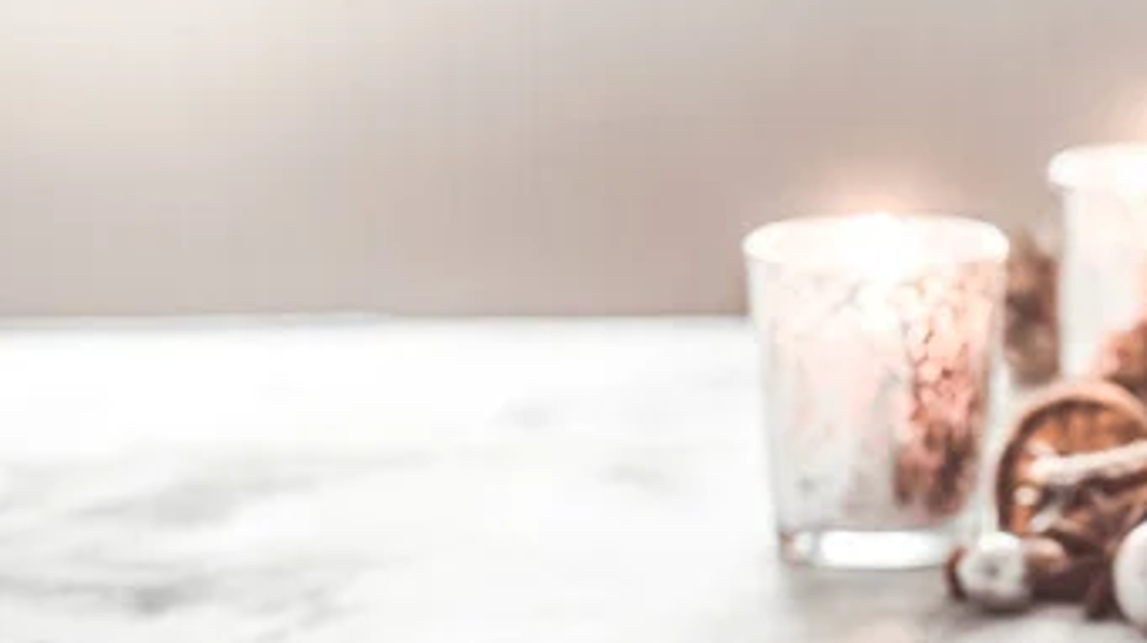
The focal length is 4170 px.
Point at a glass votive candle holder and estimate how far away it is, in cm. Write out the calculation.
Position in the image: (876, 382)
Edges: (869, 567), (882, 217)
Apparent size = sqrt((882 - 869)^2 + (567 - 217)^2) = 350 px
Actual size: about 7.8 cm
Distance from the camera = focal length * actual size / apparent size = 4170 * 7.8 / 350 = 92.9 cm
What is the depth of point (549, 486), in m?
0.994
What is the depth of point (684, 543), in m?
0.942
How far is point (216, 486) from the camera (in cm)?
99.5
